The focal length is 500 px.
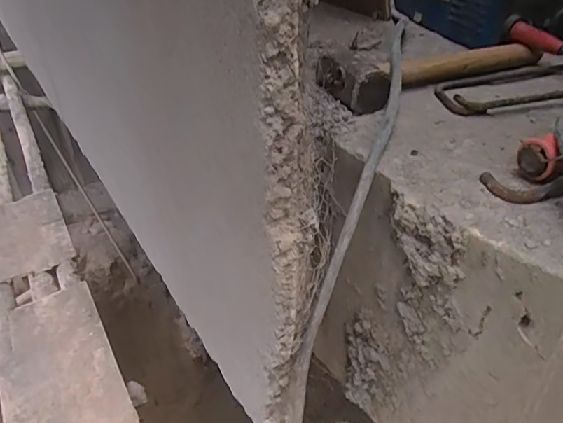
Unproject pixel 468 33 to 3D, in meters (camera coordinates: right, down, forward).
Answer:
(0.256, -0.243, 0.685)

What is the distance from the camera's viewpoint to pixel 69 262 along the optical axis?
2099 mm

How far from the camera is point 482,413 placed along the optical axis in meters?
0.446

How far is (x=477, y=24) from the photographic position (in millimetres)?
665

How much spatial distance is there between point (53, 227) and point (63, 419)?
0.975 m

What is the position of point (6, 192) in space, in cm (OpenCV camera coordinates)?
(-132.1, -9.3, 240.3)

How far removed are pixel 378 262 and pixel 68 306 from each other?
169.4cm

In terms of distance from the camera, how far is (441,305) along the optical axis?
438mm

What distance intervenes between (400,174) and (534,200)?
10.9 cm

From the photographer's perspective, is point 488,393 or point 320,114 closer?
point 488,393

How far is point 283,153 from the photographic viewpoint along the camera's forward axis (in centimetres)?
36.7

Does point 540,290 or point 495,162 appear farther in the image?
point 495,162

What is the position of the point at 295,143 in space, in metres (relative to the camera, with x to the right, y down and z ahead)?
(0.010, -0.049, 0.364)

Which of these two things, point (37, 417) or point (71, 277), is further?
point (71, 277)

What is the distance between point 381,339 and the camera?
54.9 cm

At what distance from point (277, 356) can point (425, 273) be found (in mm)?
176

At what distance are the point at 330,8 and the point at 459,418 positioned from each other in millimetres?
630

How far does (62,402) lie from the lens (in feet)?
5.220

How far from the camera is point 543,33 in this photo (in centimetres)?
64.9

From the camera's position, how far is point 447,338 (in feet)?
1.475

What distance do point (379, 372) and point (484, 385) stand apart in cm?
17.2

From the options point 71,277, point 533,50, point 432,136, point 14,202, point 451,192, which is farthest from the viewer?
point 14,202

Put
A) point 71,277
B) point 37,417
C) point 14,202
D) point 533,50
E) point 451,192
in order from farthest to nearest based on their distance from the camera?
point 14,202
point 71,277
point 37,417
point 533,50
point 451,192
